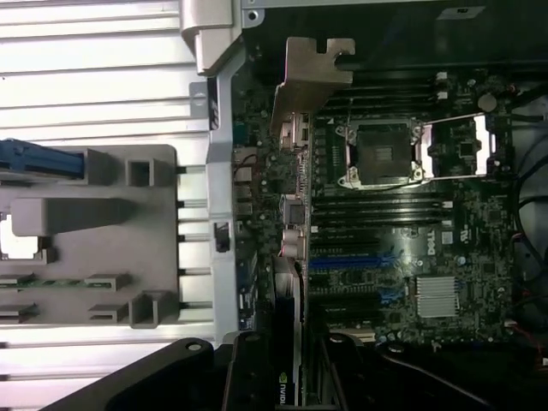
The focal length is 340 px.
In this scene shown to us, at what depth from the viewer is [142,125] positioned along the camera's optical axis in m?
0.392

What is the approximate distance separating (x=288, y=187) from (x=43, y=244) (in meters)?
0.287

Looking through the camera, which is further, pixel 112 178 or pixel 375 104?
pixel 112 178

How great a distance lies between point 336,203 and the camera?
36.9 centimetres

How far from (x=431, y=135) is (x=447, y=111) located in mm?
38

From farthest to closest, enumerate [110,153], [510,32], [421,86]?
[110,153] > [421,86] > [510,32]

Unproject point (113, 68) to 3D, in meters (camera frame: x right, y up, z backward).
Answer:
(-0.187, 0.164, -0.390)

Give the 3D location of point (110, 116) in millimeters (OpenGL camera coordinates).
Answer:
(-190, 108, -392)

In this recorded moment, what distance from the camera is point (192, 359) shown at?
93mm

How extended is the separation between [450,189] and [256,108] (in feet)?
0.757

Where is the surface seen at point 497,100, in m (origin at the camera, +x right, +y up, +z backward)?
(0.244, 0.119, -0.363)

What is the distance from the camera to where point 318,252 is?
1.218ft

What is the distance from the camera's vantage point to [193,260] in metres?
0.394

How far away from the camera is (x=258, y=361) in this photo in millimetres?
92

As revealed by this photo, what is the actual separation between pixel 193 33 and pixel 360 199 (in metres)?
0.232

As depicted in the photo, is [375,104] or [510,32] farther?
[375,104]

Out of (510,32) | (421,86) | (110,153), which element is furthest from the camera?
(110,153)

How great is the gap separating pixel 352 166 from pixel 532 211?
0.215 meters

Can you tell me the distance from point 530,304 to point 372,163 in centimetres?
23.2

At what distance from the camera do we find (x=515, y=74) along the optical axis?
1.212 feet

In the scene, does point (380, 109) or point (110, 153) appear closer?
point (380, 109)

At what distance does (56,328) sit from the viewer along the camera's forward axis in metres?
0.399

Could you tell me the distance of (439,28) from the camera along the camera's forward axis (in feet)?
0.892
